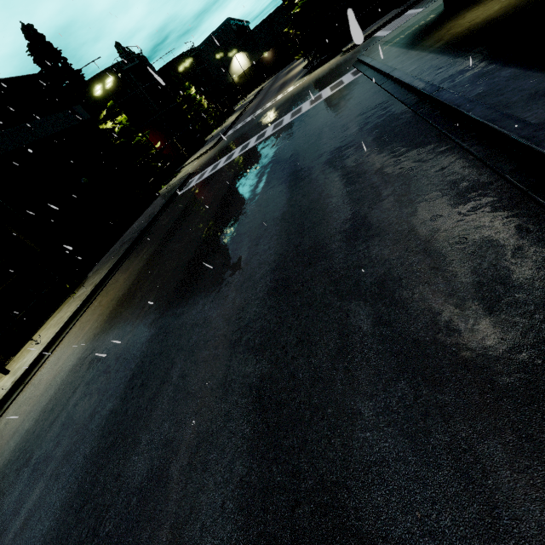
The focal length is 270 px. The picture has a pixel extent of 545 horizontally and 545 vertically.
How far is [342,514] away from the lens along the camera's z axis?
248 cm

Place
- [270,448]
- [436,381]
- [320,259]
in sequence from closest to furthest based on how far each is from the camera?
[436,381], [270,448], [320,259]

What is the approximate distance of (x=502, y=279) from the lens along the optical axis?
3148mm

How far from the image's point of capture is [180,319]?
6.77 meters

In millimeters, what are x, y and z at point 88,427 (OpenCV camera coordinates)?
(-3877, 3250, 5730)

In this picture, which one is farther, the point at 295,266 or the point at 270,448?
the point at 295,266

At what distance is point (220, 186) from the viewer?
591 inches

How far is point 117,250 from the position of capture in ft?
55.8

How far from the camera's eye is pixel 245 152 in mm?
17750

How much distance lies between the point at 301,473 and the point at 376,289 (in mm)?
2535

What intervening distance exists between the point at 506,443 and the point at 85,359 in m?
9.87

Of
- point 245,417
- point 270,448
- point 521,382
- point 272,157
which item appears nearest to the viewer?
point 521,382

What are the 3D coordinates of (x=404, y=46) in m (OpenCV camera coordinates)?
(6.19, -10.64, 12.82)

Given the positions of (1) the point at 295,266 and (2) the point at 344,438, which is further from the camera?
(1) the point at 295,266

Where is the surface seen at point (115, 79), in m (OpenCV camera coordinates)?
(-17.93, -22.01, 31.09)

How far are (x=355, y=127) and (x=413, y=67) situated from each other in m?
3.09

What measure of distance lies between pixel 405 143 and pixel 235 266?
17.2 ft

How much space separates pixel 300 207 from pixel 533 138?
15.3 feet

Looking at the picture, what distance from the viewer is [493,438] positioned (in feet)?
7.50

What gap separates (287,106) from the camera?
2203cm

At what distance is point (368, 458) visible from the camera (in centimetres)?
267

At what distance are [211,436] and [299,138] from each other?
1255 cm
